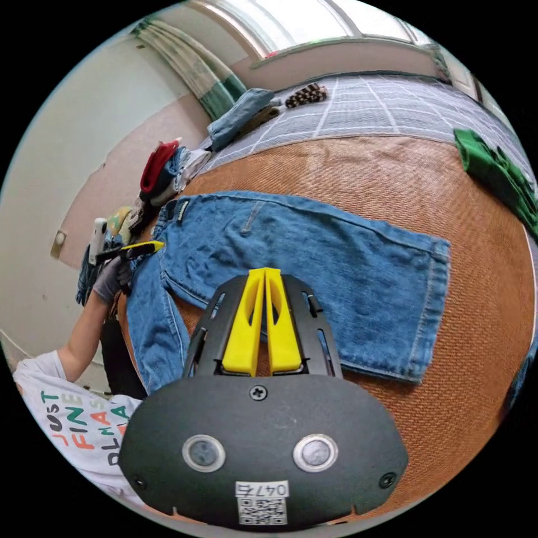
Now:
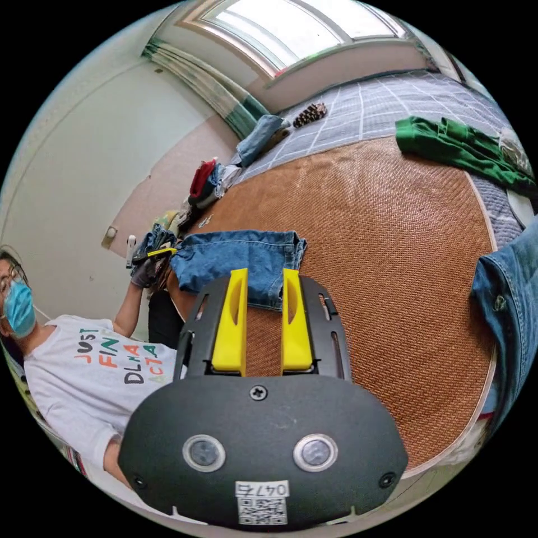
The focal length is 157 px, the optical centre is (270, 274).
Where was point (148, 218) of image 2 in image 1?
[99, 216]
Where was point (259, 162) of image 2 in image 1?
[236, 146]
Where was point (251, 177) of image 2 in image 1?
[223, 164]
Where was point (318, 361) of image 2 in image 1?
on the gripper
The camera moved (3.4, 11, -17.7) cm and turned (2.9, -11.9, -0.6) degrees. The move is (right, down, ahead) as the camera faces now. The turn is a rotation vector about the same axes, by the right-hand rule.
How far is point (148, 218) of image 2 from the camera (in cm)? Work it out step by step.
Same point in image 1: (99, 216)
Lens distortion: too large to triangulate
Estimated depth ≈ 107.0 cm
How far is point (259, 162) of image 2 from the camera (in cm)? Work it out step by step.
Same point in image 1: (236, 146)
Lens distortion: too large to triangulate
Estimated depth ≈ 66.0 cm
